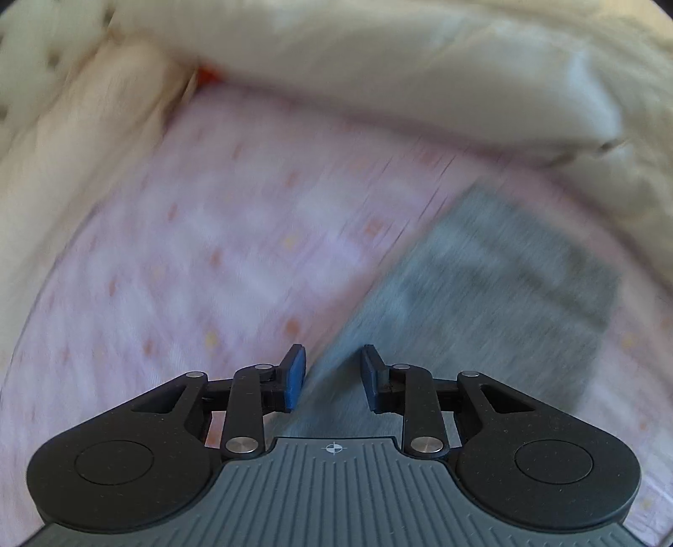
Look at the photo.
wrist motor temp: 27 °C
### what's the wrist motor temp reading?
27 °C

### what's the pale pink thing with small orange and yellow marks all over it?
A patterned sheet or fabric

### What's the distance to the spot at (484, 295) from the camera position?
0.139 m.

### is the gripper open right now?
Yes, it's open

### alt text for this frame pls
A black and grey robot gripper over a folded grey cloth on pink patterned fabric, with cream padding around it.

